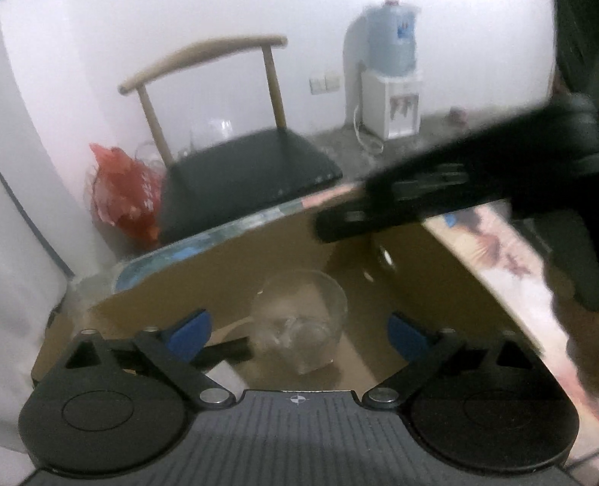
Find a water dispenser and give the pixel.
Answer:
(394,91)

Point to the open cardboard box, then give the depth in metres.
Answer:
[222, 277], 0.272 metres

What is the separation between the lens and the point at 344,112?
1541mm

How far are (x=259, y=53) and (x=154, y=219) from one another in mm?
961

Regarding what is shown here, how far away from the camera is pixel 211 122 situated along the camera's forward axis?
1.388 metres

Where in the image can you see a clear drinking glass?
[302, 319]

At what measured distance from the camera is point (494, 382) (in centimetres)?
5.9

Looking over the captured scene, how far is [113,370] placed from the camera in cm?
6.3

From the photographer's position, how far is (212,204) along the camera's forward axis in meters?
0.565

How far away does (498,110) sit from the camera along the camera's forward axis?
5.628 ft

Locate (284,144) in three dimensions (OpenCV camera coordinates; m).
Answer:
(-0.037, -0.251, 0.696)

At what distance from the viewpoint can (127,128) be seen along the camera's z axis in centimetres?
122.9

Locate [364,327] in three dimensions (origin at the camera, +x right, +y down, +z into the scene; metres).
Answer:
(0.067, 0.088, 0.281)

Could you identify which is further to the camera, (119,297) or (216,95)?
(216,95)

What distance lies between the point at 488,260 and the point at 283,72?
1378mm

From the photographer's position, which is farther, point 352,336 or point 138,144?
point 138,144

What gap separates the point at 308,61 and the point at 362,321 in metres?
1.434

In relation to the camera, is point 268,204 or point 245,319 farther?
point 268,204

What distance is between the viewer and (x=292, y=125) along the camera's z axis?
4.981 ft

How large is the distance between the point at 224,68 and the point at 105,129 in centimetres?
67.4
